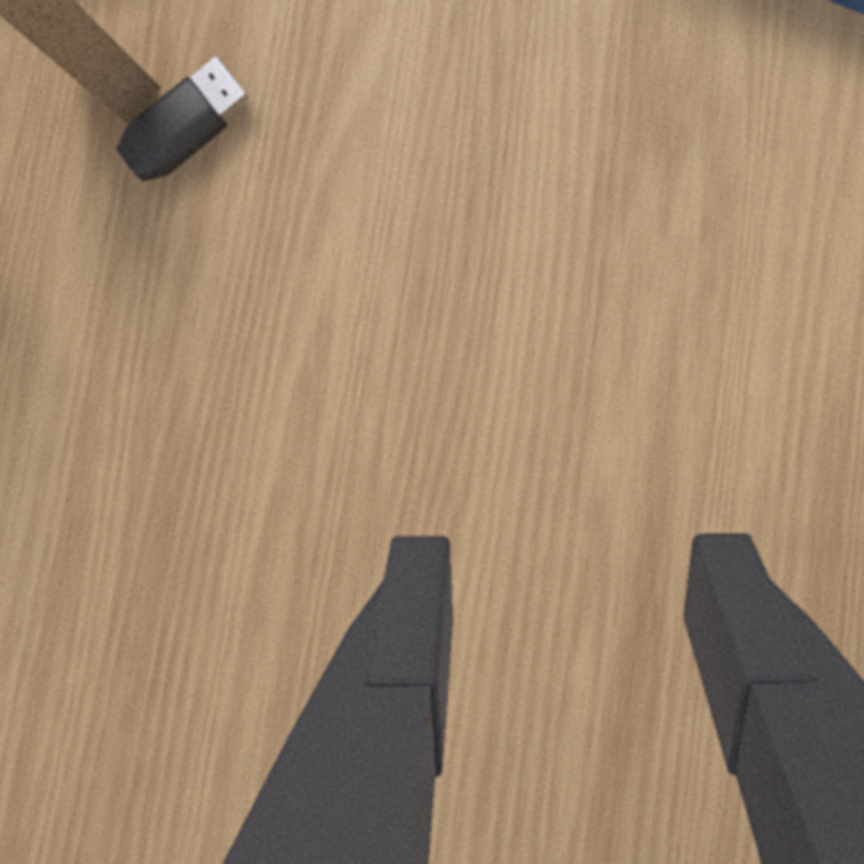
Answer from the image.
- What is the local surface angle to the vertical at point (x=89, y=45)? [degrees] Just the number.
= 0
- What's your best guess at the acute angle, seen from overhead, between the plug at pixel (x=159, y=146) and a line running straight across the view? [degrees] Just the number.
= 37
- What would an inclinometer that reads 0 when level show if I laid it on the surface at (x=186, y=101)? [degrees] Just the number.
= 0
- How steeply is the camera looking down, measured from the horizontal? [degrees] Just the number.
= 75
